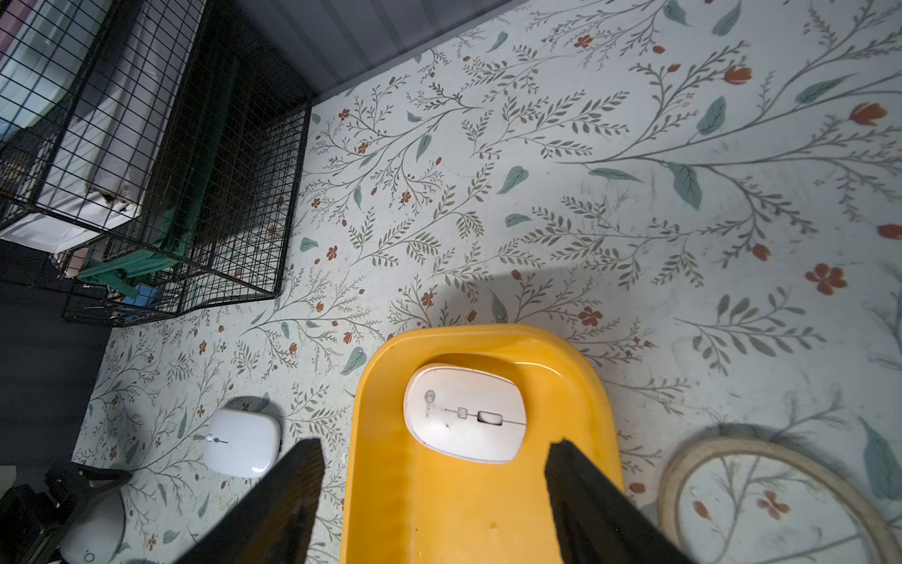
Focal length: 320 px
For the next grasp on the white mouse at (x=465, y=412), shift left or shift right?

Right

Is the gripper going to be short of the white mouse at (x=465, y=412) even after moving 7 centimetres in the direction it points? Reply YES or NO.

YES

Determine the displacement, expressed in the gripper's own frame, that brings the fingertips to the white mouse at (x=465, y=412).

Right by 1.9 centimetres, down by 9.3 centimetres, forward by 9.8 centimetres

